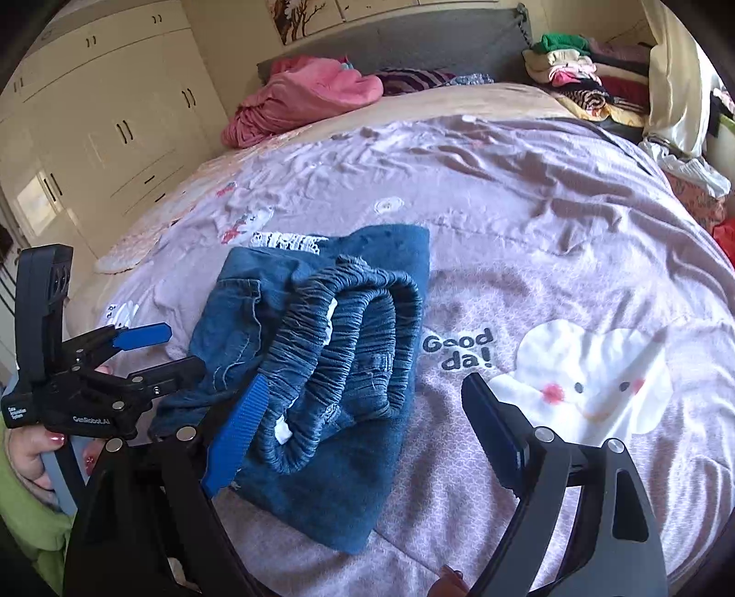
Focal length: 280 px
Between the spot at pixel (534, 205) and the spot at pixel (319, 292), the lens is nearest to the spot at pixel (319, 292).
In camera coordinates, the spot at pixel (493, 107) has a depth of 0.672 metres.
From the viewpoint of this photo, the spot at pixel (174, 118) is 1.762 metres away.
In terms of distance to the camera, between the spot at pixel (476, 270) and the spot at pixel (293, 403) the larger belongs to the spot at pixel (476, 270).
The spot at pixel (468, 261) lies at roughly 0.207 metres from the camera.
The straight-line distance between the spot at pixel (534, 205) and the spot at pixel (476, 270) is 0.141 metres.
